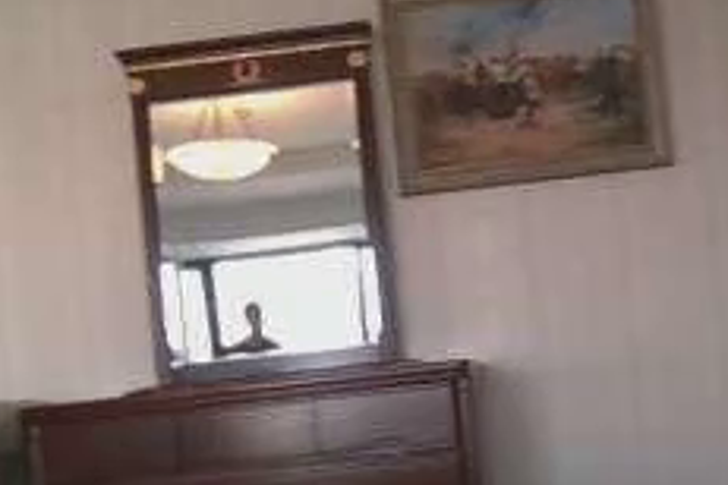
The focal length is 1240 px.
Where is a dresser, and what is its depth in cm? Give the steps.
Pixel: (250, 464)
Edge pixels: (32, 484), (471, 445)
Span in the image = sqrt((471 - 32)^2 + (484 - 445)^2) = 441 px
Physical span: about 110.3 cm
Distance = focal length * physical span / span in the image = 1240 * 110.3 / 441 = 310.1 cm
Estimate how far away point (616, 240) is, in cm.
353.8
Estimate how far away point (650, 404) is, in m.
3.526
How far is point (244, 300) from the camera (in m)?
3.514
